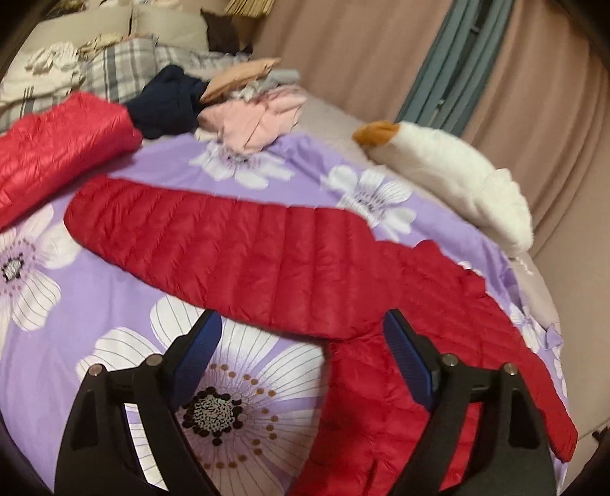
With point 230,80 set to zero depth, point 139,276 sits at -0.239 meters.
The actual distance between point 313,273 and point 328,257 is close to 0.025 meters.
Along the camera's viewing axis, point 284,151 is 0.541 meters out.
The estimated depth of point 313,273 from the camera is 0.233 meters.
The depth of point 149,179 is 0.319 meters.
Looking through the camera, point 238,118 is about 0.466 meters away.
